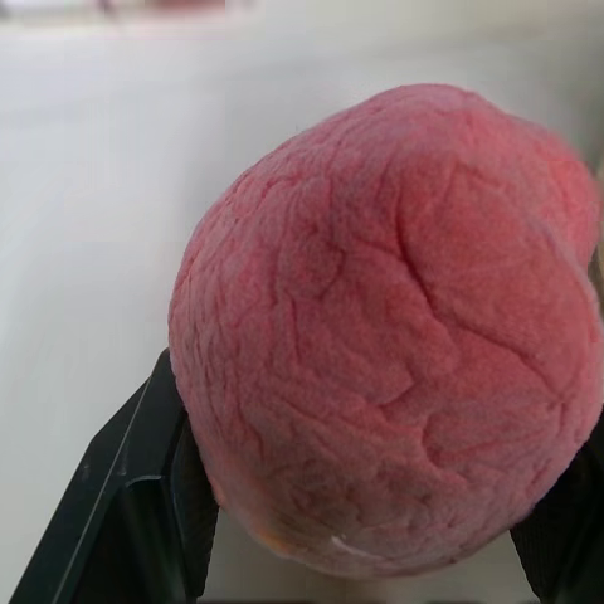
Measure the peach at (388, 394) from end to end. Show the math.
Actual span ~ 6.3 cm
Endpoints: (377, 95), (395, 575)
Span in the image = sqrt((395 - 377)**2 + (575 - 95)**2) = 480 px
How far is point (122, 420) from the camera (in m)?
0.069
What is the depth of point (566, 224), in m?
0.062
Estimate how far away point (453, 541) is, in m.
0.061
